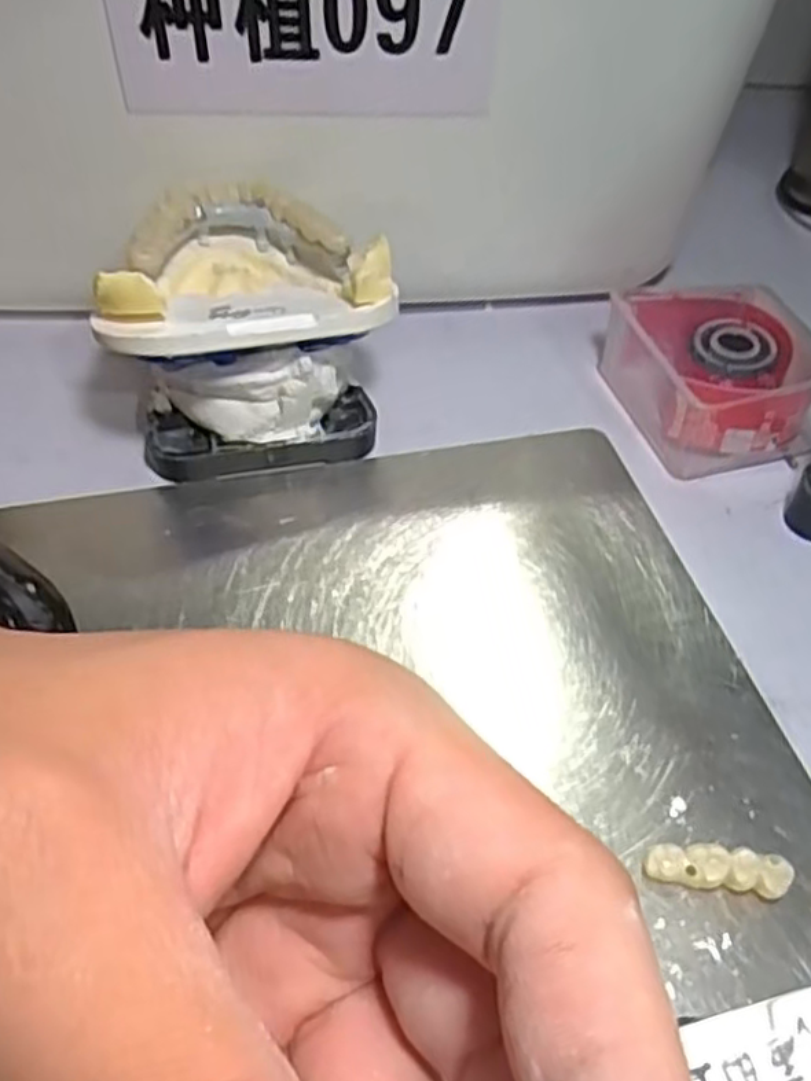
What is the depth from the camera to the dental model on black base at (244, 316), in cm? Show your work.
Edge pixels: (90, 314), (397, 314)
Real size across the view ≈ 9.0 cm
Size in the image = 397 − 90 = 307 px
Focal length ≈ 880 px
Distance from the camera = focal length × real size / size in the image = 880 × 9.0 / 307 = 25.8 cm
